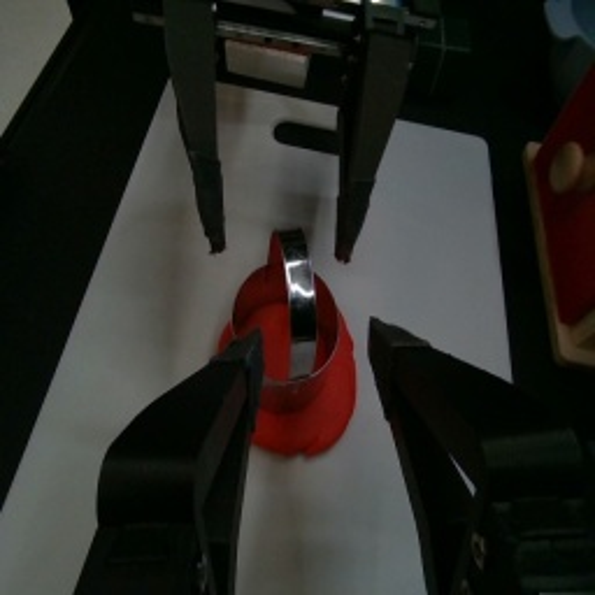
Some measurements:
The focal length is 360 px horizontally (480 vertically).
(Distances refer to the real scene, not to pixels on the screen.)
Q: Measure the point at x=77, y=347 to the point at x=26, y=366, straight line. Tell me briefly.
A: roughly 0.028 m
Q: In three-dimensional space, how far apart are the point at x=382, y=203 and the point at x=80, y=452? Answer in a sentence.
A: I get 0.235 m.
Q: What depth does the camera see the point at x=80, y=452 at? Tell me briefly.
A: 0.196 m from the camera.
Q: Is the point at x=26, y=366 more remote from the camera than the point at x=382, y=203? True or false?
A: false
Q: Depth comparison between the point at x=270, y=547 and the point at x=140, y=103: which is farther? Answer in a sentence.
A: My answer is the point at x=140, y=103.
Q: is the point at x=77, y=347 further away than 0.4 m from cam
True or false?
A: false
